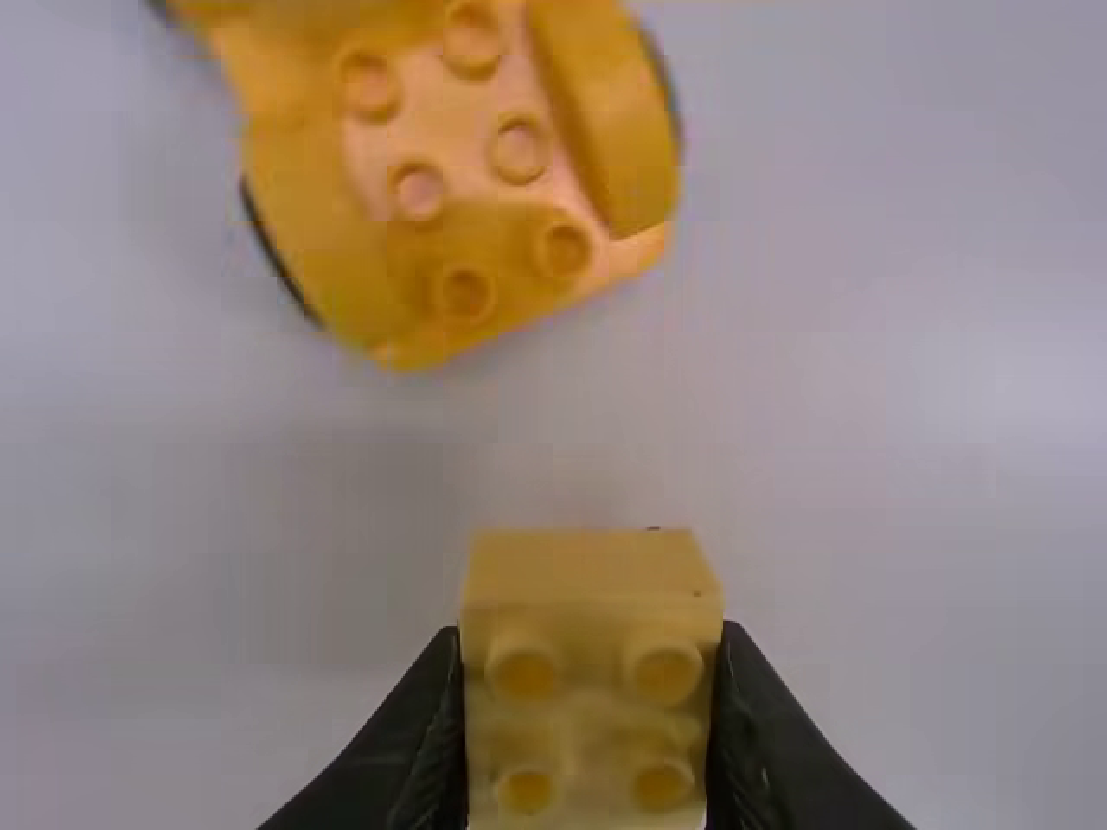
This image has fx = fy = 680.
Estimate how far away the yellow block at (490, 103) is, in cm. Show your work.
True size ≈ 5.8 cm
Edges: (255, 202), (642, 40)
Size in the image = √((642 - 255)² + (202 - 40)²) = 420 px
Depth = focal length · true size / size in the image = 680 · 5.8 / 420 = 9.4 cm
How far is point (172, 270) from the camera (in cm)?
11.3
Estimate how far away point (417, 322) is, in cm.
10.3
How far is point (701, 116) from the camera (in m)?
0.120
